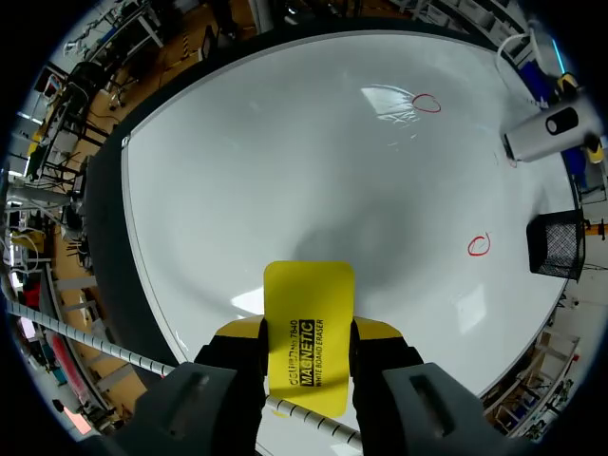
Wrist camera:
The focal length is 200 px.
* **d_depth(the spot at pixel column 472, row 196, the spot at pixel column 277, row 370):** 0.068 metres
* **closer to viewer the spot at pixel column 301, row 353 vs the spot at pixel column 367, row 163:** the spot at pixel column 301, row 353
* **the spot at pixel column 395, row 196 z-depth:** 0.159 metres
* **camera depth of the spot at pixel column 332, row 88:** 0.166 metres
